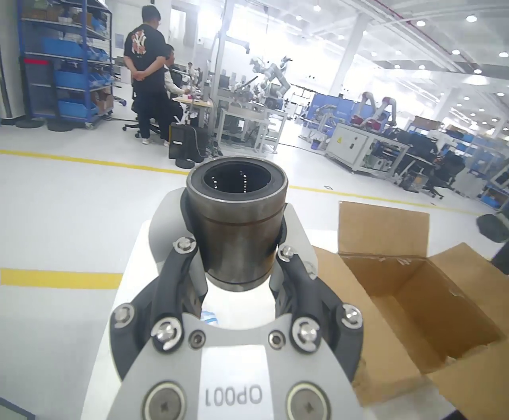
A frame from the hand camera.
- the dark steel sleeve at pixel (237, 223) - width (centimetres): 5.2
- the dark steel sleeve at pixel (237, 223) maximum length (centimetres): 8.0
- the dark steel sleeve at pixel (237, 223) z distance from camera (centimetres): 8.8
